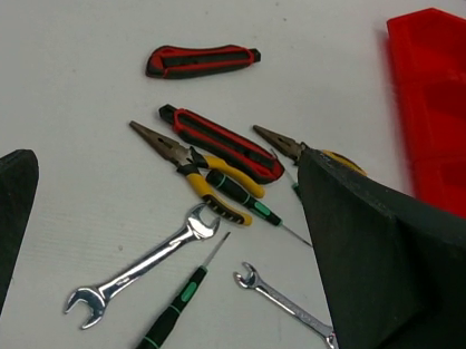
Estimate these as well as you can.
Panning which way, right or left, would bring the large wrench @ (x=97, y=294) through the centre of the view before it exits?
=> Left.
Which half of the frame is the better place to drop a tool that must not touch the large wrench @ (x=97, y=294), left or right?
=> Right.
